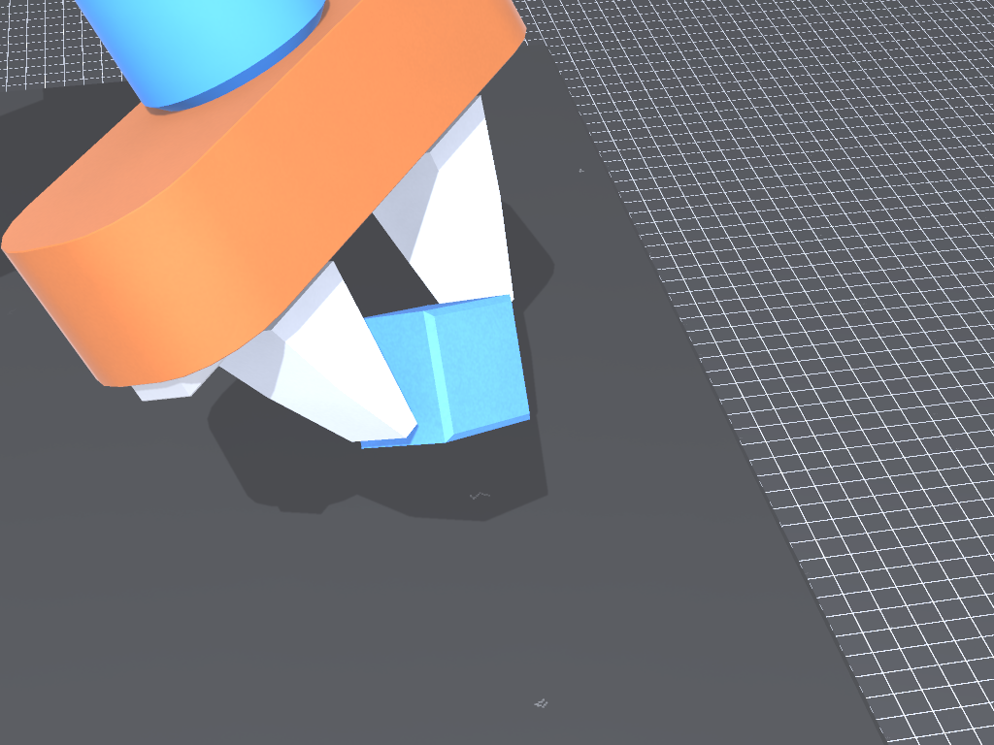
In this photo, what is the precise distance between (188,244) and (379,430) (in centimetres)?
7.3

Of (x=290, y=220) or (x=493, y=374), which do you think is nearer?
(x=290, y=220)

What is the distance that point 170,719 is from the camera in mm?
471

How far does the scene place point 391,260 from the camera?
0.646m

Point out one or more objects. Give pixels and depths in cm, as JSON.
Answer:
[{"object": "cube", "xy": [453, 368], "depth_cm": 38.7}]

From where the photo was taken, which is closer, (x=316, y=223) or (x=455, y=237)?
(x=316, y=223)

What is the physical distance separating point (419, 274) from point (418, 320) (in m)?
0.032

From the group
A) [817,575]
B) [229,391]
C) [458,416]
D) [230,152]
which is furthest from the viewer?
[817,575]

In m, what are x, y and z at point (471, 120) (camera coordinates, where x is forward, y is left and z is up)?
(0.398, 0.005, 0.054)

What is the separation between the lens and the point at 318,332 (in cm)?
36.1

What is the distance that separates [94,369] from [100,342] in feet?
0.033

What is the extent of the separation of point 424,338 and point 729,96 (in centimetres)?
186.9

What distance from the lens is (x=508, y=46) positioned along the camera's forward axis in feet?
1.283

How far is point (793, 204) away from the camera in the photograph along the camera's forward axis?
78.84 inches

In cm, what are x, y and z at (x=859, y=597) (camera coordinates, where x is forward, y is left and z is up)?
(150.3, -29.2, -18.1)

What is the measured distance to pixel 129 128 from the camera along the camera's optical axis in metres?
0.367

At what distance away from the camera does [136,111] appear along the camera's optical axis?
1.231 ft

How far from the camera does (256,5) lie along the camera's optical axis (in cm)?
34.5
